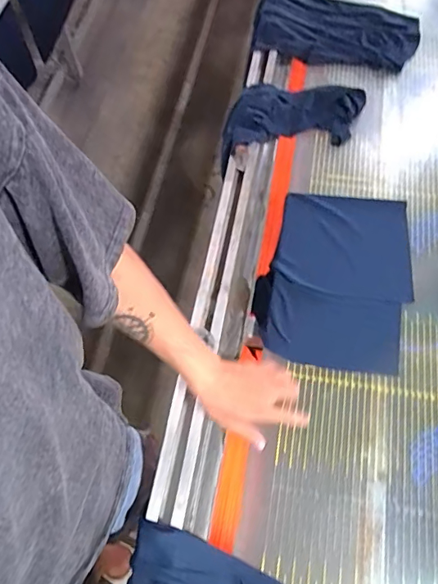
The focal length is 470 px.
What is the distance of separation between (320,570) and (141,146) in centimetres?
183.8

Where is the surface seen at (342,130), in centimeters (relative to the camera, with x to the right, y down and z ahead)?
(24.7, -31.5, 95.4)

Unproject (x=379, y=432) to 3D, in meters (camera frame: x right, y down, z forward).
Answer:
(0.236, 0.207, 0.670)

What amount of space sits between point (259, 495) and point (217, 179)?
140.4 centimetres

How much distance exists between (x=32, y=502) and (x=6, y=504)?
0.119 feet

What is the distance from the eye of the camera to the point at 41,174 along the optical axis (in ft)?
1.089

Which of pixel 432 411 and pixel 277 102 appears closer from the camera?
pixel 432 411

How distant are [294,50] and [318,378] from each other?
76.1 centimetres

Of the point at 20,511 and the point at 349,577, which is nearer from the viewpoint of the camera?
the point at 20,511

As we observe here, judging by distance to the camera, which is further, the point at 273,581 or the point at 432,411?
the point at 432,411

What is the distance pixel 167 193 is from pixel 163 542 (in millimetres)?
1620

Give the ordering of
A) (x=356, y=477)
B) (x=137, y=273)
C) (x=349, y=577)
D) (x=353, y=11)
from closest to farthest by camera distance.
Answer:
(x=137, y=273), (x=349, y=577), (x=356, y=477), (x=353, y=11)

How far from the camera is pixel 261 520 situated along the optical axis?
0.625m

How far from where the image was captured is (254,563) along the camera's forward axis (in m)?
0.598

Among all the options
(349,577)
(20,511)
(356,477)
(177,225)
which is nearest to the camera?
(20,511)

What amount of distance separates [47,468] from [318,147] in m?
0.786

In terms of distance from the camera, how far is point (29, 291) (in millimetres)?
335

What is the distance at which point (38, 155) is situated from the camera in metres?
0.325

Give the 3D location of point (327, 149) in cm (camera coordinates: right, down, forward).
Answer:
(21.5, -27.4, 94.0)

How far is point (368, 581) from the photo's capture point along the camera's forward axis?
578 millimetres

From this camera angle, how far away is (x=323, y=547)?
59.8cm

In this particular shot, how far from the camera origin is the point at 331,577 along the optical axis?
0.578 metres

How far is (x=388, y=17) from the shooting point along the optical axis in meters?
1.129
